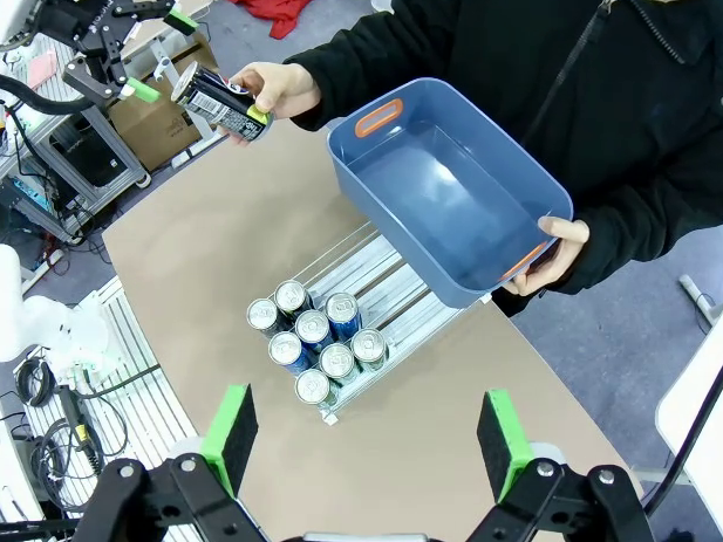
How far away from the viewer does pixel 63,179 sit? Reply in plain English. Estimated at 173.4 cm.
How far away from the viewer does pixel 441,7 sit? Reply in plain English. Estimated at 55.1 cm.
How far away from the viewer does pixel 417,280 sit? Reply in plain English. Estimated at 79.3 cm.
How far away from the viewer does pixel 684,272 sit? Reply in plain English. Estimated at 166.2 cm.
How far away from the viewer does pixel 609,327 sit? Reply in plain English. Estimated at 161.3 cm.
How far away from the viewer does pixel 223,263 sit? Reply in plain English. Estimated at 84.5 cm.
